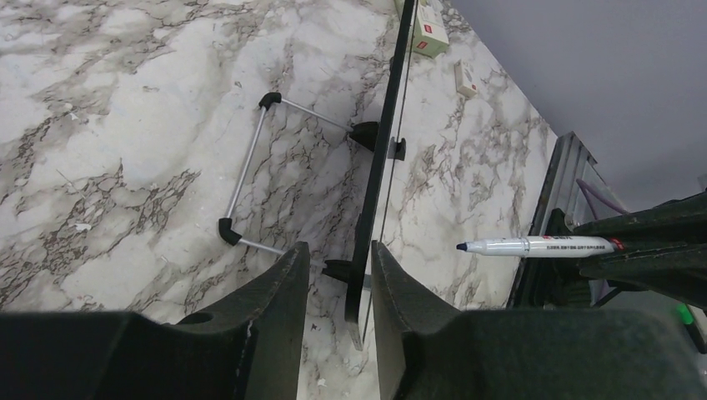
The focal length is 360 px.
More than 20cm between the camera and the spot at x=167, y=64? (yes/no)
yes

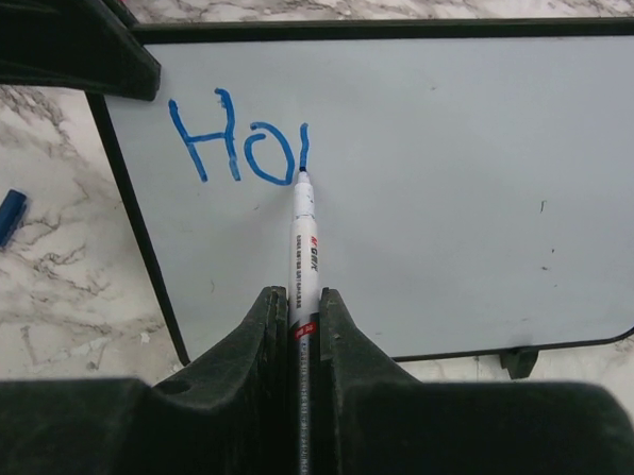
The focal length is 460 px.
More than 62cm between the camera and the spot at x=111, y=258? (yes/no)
no

